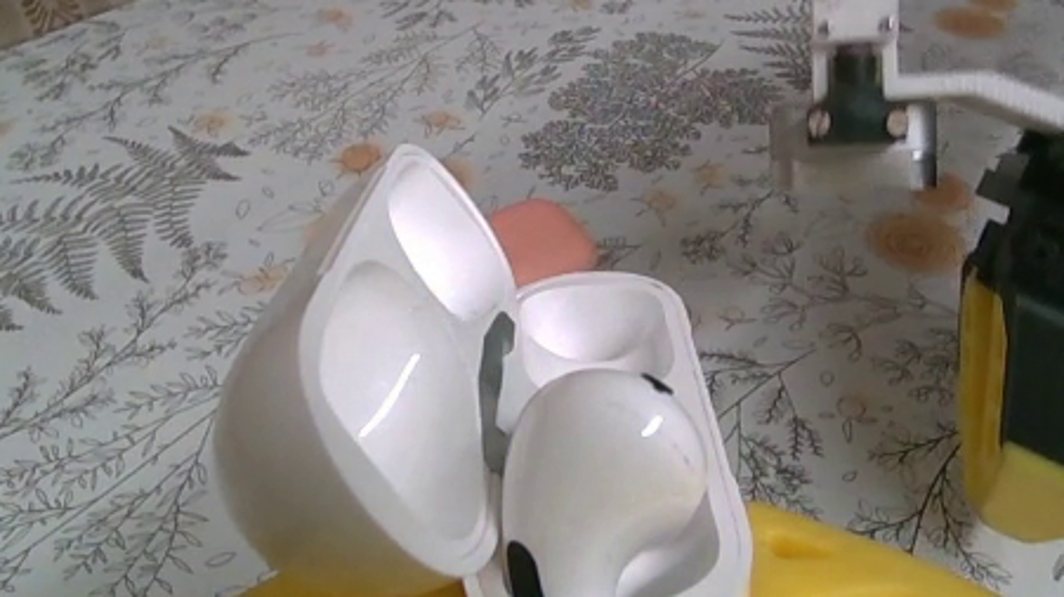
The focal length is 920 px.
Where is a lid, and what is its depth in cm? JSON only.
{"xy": [359, 399], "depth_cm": 6.2}
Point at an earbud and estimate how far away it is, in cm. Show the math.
Pixel: (605, 470)
Edges: (503, 491), (704, 491)
Span in pixels = 704 − 503 = 201 px
Physical span ≈ 1.4 cm
Depth = focal length × physical span ÷ span in pixels = 920 × 1.4 ÷ 201 = 6.4 cm
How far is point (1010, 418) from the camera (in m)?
0.209
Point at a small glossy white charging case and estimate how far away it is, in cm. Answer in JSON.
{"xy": [402, 340], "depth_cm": 7.2}
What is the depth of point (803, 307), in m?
0.339
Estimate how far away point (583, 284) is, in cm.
10.8
